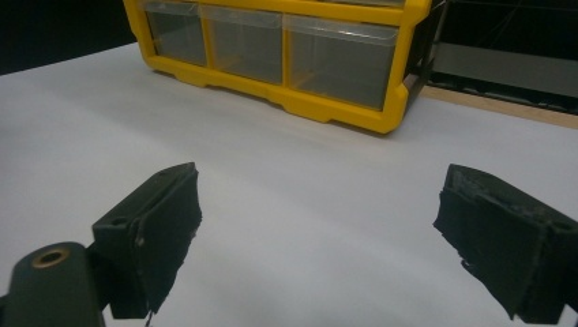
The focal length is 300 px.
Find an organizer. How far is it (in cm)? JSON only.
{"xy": [331, 57], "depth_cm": 29.8}
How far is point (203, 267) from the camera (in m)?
0.18
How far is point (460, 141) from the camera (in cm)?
30.2
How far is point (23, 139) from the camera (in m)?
0.30
